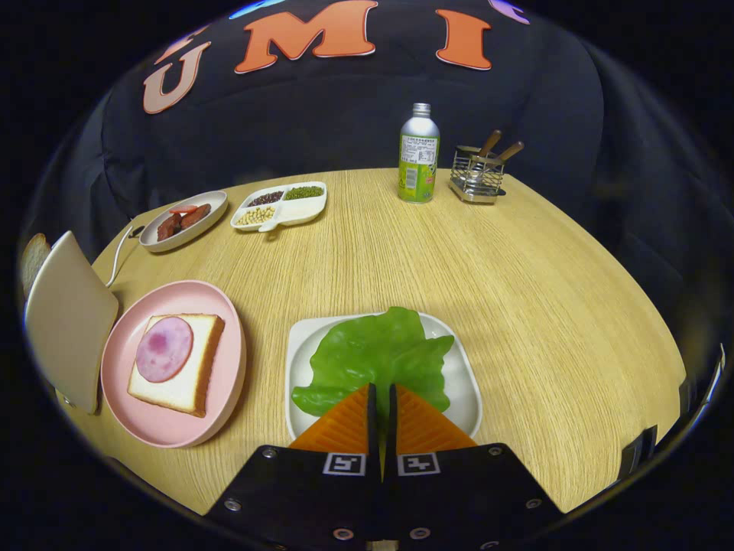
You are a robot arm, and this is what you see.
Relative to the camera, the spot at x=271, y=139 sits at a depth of 558 mm.
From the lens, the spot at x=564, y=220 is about 380 mm away.
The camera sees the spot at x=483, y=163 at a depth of 364 mm.
